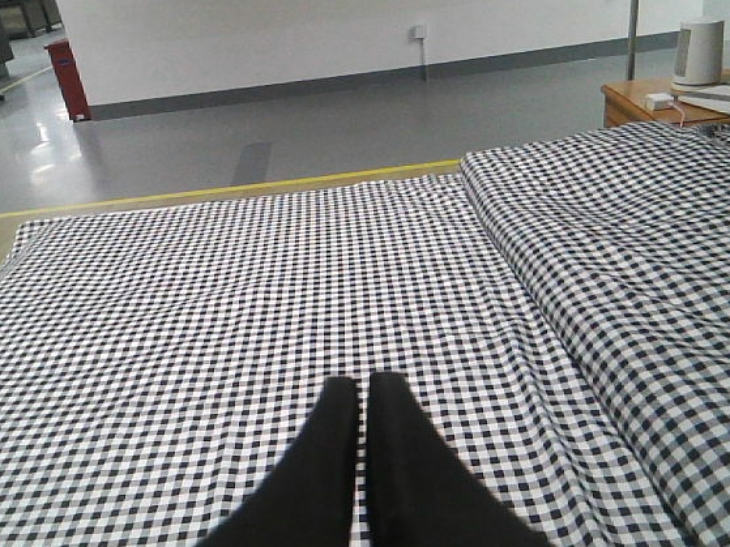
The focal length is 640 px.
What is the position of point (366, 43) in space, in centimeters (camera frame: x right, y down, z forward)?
(0.9, -155.5, 433.7)

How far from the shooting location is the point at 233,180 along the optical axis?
121.69 inches

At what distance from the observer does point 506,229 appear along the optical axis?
110.0 centimetres

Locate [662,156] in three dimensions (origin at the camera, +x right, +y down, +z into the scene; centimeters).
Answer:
(54.2, -21.5, 118.2)

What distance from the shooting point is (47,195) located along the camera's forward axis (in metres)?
3.22

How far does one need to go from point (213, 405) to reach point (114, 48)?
4.05m

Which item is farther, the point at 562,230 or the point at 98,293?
the point at 98,293

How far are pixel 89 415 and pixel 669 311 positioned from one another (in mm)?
730

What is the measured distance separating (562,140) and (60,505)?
1115 millimetres

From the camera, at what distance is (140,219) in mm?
1432

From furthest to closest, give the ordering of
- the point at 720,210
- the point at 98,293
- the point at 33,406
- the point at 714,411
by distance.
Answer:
the point at 98,293 > the point at 720,210 > the point at 33,406 > the point at 714,411

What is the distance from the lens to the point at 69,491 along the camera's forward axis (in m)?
0.72

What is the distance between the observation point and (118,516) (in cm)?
68.7

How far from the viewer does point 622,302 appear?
0.81m

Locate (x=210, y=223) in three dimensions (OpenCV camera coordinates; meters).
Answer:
(-0.327, -0.105, 1.368)

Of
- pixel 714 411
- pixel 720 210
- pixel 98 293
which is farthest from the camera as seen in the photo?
pixel 98 293

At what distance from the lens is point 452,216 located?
4.143 ft

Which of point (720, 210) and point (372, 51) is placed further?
point (372, 51)

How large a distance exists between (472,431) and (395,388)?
0.65 m

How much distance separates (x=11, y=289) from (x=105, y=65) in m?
3.56

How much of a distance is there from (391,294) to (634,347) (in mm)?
402

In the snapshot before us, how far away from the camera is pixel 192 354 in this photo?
93.6 cm

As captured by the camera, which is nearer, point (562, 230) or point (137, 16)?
point (562, 230)
